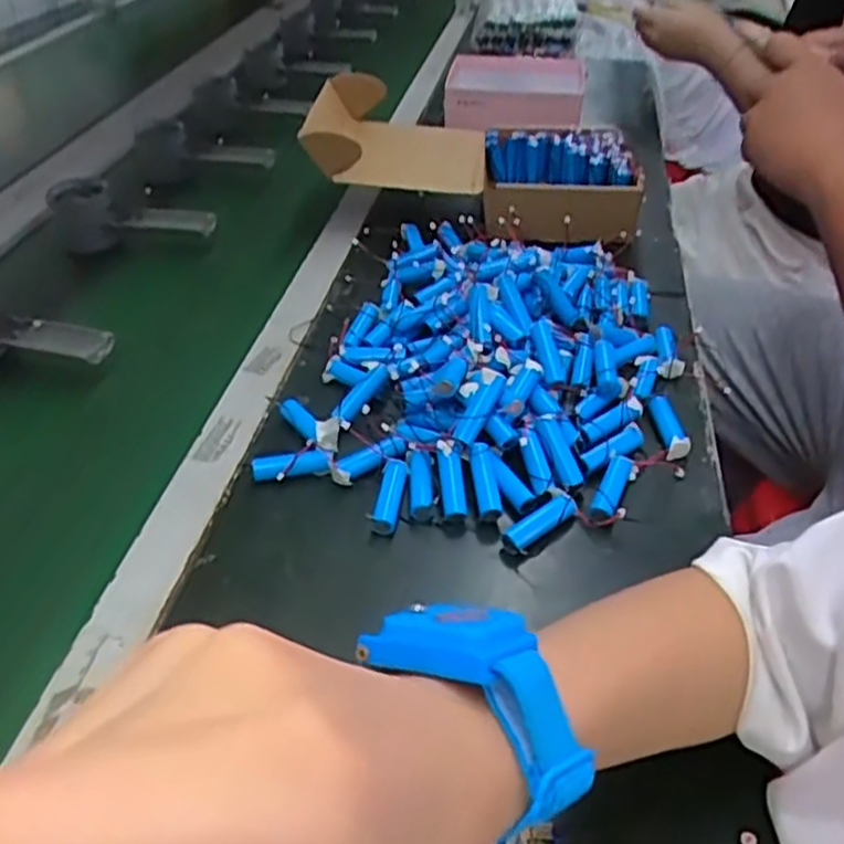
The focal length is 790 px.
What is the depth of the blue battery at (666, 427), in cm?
53.3
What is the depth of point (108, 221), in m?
0.719
